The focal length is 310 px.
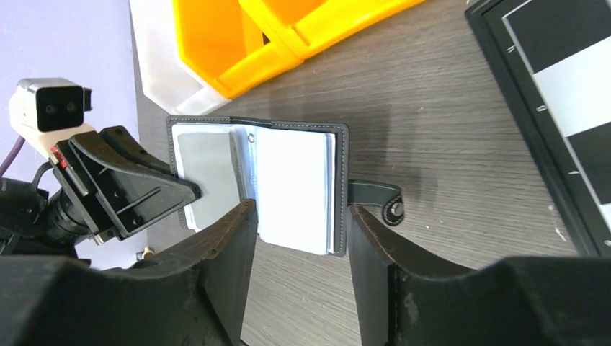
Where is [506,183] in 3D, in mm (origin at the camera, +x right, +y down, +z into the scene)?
(122, 6, 188)

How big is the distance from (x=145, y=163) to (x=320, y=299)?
21.5 centimetres

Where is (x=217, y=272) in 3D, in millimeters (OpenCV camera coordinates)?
(-25, 27, 85)

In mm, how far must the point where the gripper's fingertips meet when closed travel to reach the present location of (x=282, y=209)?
89

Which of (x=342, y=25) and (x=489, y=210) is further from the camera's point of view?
(x=342, y=25)

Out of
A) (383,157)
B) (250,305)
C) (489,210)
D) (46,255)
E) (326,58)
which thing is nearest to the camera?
(489,210)

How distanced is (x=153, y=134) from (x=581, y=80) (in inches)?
24.66

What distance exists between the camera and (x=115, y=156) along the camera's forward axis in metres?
0.27

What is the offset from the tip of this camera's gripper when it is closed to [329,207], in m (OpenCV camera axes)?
(0.019, 0.006, 0.071)

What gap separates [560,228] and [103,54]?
2.653 feet

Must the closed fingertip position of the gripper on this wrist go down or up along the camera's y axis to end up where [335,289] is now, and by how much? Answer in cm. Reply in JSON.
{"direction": "down", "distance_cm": 9.5}

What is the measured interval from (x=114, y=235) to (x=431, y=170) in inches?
10.70

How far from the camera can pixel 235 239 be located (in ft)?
0.35

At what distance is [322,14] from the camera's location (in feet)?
0.72

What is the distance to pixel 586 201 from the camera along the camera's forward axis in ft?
0.49

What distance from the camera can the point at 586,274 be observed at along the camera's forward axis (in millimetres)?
33

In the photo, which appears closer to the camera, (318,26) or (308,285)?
(318,26)

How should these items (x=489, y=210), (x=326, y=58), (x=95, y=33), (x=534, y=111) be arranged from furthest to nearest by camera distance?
(x=95, y=33) → (x=326, y=58) → (x=489, y=210) → (x=534, y=111)

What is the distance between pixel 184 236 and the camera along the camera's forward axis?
54.7cm

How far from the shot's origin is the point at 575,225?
153mm

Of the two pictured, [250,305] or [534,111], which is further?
[250,305]

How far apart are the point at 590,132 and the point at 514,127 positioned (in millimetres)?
41

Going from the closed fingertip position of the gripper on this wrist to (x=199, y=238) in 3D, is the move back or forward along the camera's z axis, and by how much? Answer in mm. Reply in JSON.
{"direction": "back", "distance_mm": 54}

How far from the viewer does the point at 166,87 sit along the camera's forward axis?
1.327 feet

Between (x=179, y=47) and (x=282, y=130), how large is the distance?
17.0 centimetres

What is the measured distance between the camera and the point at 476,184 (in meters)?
0.20

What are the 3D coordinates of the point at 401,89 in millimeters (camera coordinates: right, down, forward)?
(70, -63, 231)
